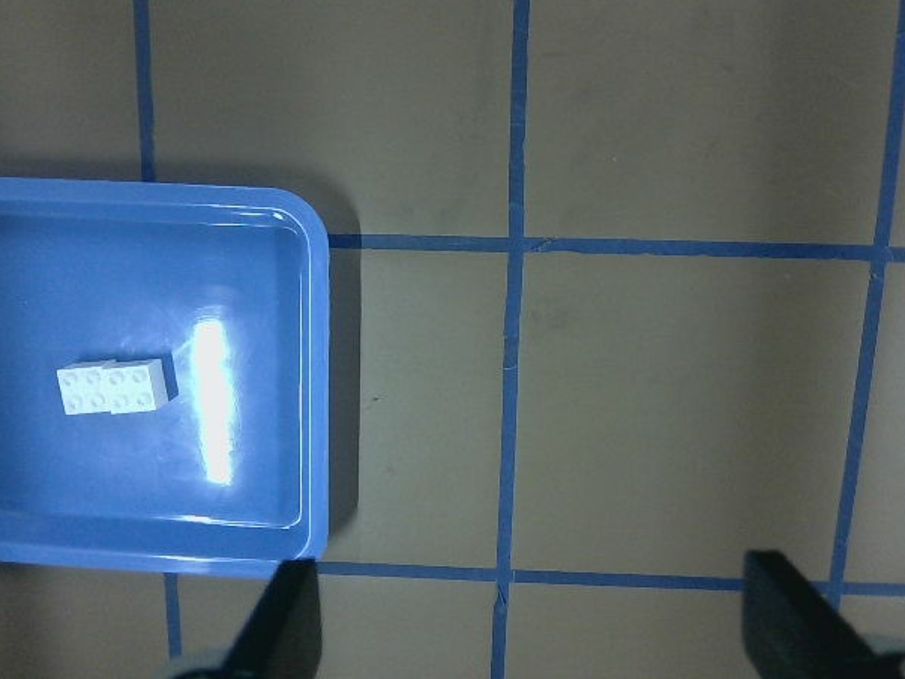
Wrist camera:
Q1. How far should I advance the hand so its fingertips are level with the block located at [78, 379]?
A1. 30.9 cm

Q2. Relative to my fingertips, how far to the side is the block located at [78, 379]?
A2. 28.0 cm left

